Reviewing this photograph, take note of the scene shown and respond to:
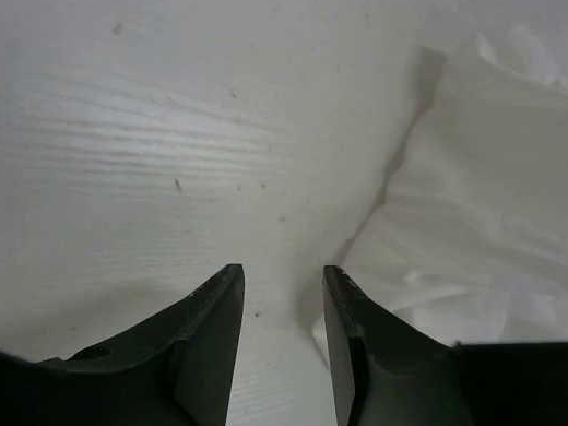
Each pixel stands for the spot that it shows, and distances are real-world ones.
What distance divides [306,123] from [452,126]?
0.103 metres

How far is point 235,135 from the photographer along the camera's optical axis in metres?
0.201

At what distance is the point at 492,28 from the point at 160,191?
0.305m

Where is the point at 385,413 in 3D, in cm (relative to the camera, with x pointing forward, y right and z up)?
(5.1, 1.2, -2.5)

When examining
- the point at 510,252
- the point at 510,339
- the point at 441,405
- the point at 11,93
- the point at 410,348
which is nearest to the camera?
the point at 441,405

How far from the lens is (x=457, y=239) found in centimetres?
23.6

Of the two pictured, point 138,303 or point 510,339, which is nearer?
point 138,303

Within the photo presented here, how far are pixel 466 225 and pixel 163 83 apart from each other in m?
0.174

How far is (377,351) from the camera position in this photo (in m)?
0.073

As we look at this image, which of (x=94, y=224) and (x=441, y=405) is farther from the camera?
(x=94, y=224)

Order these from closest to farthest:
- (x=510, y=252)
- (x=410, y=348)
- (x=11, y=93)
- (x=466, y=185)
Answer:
(x=410, y=348) < (x=11, y=93) < (x=510, y=252) < (x=466, y=185)

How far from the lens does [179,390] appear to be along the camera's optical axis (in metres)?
0.075

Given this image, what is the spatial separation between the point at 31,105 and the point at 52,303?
0.071m

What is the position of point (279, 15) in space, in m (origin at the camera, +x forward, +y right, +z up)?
(0.215, -0.002, 0.098)

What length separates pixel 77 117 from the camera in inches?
6.33

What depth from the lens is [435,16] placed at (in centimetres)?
29.5

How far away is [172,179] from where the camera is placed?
182mm

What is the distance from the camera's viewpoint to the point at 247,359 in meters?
0.204

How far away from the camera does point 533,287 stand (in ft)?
0.726

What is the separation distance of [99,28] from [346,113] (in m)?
0.132

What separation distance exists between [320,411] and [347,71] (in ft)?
0.629

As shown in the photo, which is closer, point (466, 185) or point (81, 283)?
point (81, 283)

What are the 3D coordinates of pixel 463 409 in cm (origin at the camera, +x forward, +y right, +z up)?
(3.5, 1.5, -1.7)
